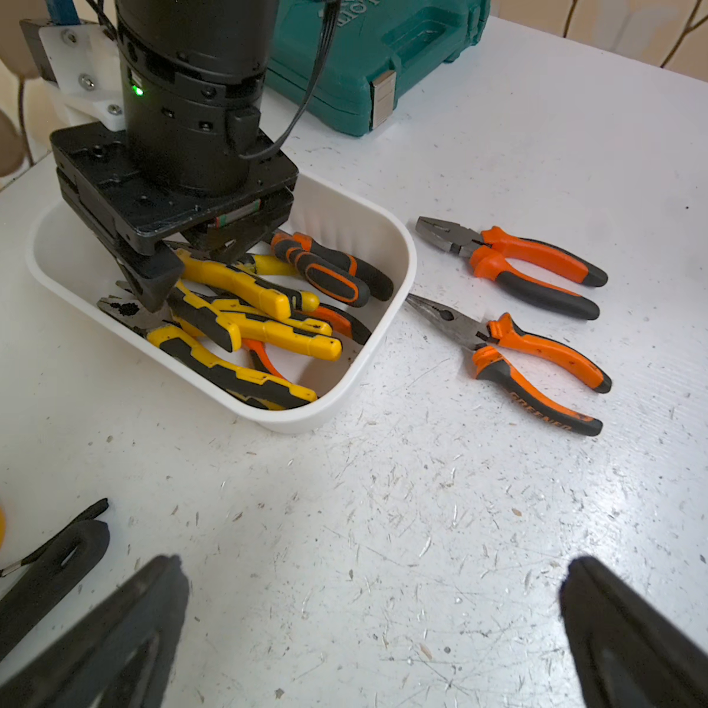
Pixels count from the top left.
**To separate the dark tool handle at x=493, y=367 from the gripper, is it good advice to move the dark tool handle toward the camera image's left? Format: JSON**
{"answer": "no"}

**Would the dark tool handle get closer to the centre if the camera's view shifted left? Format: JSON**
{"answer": "no"}

